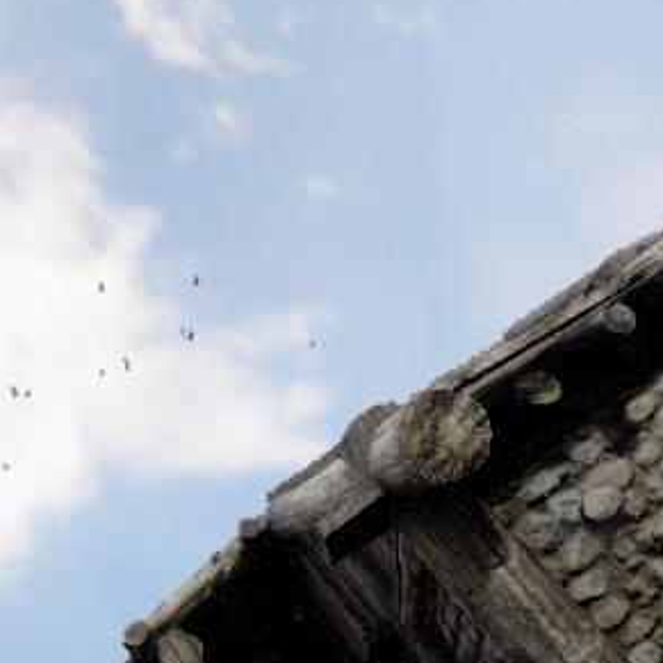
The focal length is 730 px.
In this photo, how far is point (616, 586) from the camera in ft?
13.4

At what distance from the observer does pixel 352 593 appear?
8419 mm

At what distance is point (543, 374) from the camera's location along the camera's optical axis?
4.86 meters

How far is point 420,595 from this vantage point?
18.7ft

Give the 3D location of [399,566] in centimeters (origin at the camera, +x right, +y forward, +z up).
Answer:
(57, 576, -194)

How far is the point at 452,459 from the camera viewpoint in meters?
4.04

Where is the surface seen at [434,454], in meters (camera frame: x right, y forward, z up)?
(0.59, 4.05, -0.71)

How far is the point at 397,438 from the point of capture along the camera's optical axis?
13.5 feet

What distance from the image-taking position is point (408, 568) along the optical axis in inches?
210

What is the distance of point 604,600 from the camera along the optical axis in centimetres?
404

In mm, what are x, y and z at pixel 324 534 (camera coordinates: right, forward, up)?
(-26, 4447, -1271)

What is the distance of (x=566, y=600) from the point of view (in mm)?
3971
